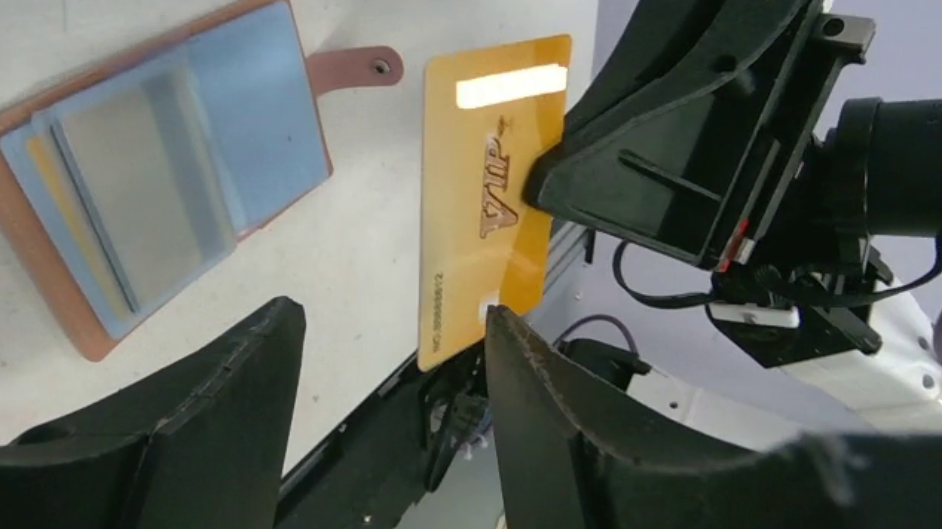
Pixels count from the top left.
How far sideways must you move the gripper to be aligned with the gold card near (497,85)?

My estimate is 2.5 cm to the right.

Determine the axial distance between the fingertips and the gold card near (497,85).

Close to 4.9 cm.

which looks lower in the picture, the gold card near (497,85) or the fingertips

The fingertips are lower in the picture.

